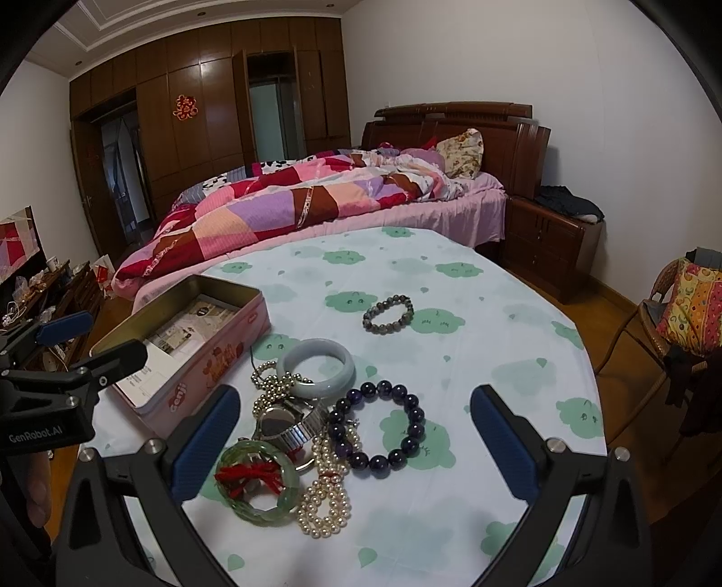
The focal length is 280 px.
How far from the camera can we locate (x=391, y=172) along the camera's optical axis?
132.9 cm

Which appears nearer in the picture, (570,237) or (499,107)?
(570,237)

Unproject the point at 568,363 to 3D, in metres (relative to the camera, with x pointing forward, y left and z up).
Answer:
(0.213, -0.218, -0.056)

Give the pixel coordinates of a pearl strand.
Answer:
[325, 501]

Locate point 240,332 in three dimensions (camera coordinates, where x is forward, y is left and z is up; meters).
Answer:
(0.278, 0.120, -0.026)

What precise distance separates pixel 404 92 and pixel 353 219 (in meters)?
2.071

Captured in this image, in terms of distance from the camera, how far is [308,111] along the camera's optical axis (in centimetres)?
272.7

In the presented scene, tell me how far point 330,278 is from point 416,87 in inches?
101.21

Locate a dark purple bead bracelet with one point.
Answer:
(377, 427)

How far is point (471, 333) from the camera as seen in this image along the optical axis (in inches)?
10.93

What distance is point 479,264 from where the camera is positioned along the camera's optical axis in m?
0.389

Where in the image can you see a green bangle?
(256, 481)

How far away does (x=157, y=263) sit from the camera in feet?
2.623

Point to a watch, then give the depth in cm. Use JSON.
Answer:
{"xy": [282, 425], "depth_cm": 19.6}

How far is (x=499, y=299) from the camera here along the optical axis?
1.040ft

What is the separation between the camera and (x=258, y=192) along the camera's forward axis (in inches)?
43.84

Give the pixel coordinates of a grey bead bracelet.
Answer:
(387, 313)

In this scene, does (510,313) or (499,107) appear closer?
(510,313)

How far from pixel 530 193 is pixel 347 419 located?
1673mm

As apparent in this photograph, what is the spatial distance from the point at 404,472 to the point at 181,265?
957 millimetres

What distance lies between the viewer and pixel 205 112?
2223 millimetres

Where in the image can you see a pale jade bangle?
(315, 368)

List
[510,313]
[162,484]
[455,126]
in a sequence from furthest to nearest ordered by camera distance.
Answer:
1. [455,126]
2. [510,313]
3. [162,484]
